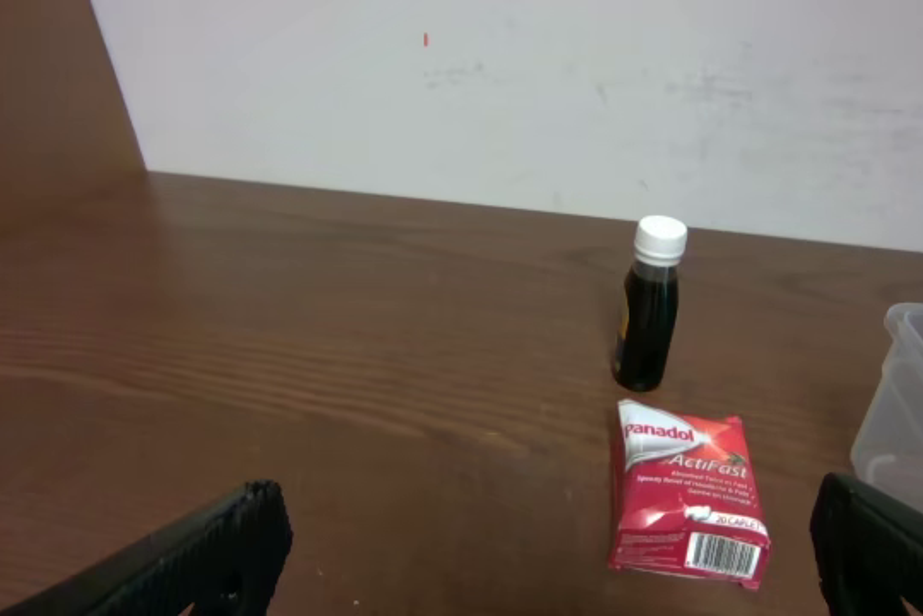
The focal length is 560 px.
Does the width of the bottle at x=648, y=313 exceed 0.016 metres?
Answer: yes
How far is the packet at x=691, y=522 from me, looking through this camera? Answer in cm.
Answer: Depth: 24.8 centimetres.
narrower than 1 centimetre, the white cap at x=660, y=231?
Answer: no
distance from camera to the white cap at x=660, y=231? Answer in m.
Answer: I'd say 0.319 metres.
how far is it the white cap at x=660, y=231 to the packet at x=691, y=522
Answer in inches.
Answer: I get 6.2 inches.
